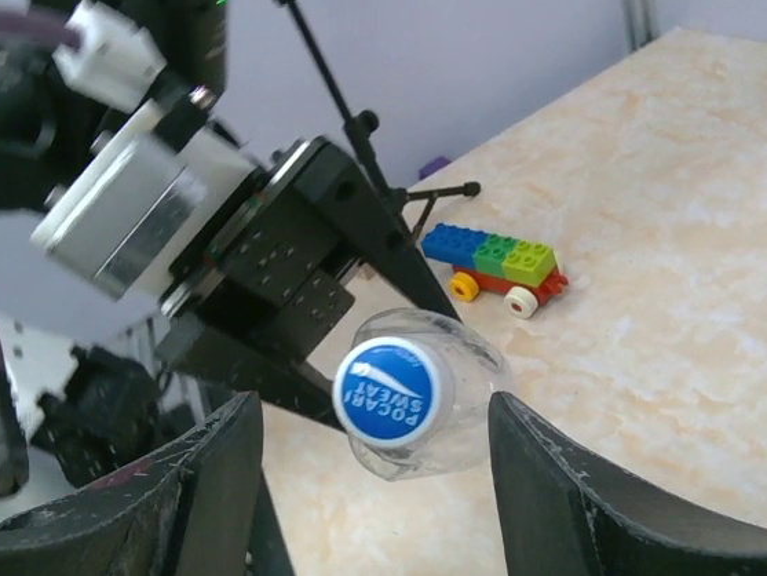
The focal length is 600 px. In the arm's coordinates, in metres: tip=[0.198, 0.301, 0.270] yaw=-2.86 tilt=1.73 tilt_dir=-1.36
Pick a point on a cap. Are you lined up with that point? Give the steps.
Cap: at (394, 378)
Going straight down, the gripper lands at: (384, 416)
Error right in the image ≈ 0.004 m
Error up in the image ≈ 0.007 m
Image right, in the arm's axes = (cos(yaw), sin(yaw)) = (cos(-2.86), sin(-2.86)) = (-0.961, -0.278)
Image up, in the arm's axes = (-sin(yaw), cos(yaw)) = (0.278, -0.961)
Move = error right · image right + error up · image up = 0.004 · (-0.961, -0.278) + 0.007 · (0.278, -0.961) = (-0.002, -0.008) m
Target = tip + move = (0.198, 0.301) + (-0.002, -0.008) = (0.196, 0.293) m
Distance to move = √((-0.002)² + (-0.008)²) = 0.008 m
Lined up (within 0.02 m)? 0.008 < 0.02, so yes
